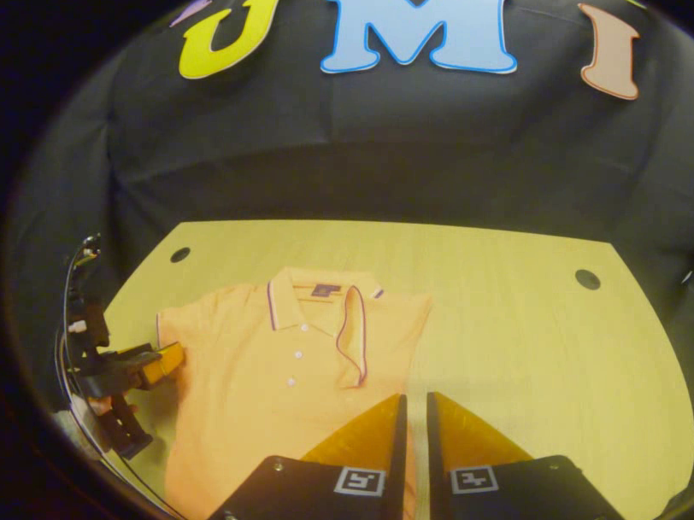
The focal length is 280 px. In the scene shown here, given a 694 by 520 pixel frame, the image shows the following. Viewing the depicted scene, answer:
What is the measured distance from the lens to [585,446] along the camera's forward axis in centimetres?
14.3

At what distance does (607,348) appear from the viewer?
0.781 feet

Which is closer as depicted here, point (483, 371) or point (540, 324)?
point (483, 371)

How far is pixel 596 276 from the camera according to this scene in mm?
358

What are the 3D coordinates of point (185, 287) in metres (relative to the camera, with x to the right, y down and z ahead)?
(-0.340, 0.054, 0.496)

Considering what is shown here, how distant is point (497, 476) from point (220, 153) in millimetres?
707

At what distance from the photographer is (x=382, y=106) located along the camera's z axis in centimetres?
41.7

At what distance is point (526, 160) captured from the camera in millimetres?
403

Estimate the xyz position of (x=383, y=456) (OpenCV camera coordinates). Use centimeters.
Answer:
(0.8, 8.5, 8.0)

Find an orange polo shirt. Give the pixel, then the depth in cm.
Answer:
[279, 375], 31.3 cm

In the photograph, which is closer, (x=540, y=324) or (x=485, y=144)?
(x=540, y=324)

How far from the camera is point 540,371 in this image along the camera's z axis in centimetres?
24.9

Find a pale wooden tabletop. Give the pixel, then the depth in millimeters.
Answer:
(518, 341), 297 millimeters

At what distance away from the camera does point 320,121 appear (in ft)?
1.511

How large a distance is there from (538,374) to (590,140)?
491mm

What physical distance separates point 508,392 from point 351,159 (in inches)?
19.93

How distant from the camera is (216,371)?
1.061 feet

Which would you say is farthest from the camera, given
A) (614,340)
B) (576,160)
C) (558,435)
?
(576,160)

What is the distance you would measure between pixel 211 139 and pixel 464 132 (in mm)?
547
